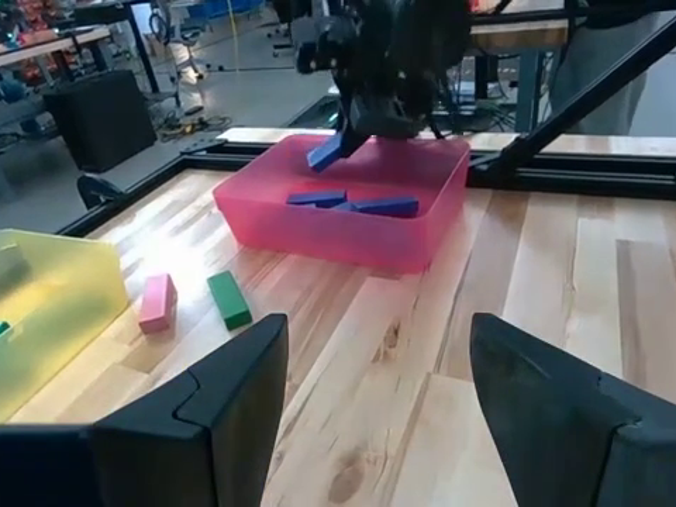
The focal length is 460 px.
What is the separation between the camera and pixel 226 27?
18.154 feet

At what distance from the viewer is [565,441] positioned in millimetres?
69

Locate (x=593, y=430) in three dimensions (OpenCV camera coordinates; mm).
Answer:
(36, 25, 63)

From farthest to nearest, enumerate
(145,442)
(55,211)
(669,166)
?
(55,211) > (669,166) > (145,442)

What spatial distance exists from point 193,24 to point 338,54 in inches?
217.79

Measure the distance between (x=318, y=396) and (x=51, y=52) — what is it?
4.119 m

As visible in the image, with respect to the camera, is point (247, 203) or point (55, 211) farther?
point (55, 211)

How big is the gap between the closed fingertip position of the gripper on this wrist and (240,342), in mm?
37

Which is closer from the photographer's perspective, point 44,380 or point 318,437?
point 318,437

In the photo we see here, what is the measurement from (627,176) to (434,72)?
307mm

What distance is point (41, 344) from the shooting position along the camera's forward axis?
390mm

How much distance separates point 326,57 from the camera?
41.4 cm

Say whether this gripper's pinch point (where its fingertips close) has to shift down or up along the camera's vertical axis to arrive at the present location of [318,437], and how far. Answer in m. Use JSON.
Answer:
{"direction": "down", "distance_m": 0.108}

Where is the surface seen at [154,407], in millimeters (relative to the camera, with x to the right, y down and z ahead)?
(-25, 21, 63)

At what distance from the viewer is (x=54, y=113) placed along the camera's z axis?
3.269 m

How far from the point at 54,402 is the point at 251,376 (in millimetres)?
391

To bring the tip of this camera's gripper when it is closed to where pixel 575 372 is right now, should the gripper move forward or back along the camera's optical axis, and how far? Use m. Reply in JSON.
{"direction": "back", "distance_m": 0.035}

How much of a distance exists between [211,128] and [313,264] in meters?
3.523

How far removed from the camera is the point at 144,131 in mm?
3704

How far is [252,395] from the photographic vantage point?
0.077m

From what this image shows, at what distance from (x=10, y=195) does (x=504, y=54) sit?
10.983 ft

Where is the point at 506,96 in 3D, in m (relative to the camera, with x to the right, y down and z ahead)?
(1.187, -1.107, 3.200)

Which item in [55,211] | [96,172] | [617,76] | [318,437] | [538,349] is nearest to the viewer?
[538,349]

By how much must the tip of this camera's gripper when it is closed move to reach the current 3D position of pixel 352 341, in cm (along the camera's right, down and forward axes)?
(0.1, 5.5, 27.9)

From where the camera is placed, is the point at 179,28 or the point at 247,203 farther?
the point at 179,28

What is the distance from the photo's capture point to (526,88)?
1.654 meters

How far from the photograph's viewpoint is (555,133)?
0.505 m
